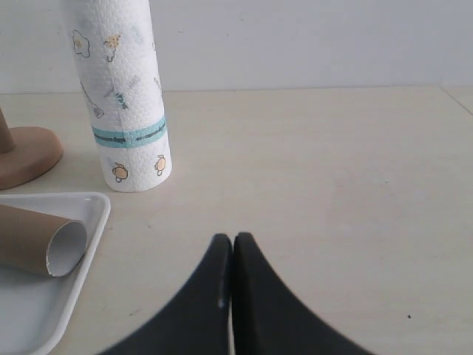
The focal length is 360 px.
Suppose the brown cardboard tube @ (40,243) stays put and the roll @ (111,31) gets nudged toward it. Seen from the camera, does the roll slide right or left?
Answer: left
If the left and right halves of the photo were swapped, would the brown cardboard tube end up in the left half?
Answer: no
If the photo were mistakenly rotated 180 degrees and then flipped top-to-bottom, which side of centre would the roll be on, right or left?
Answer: right
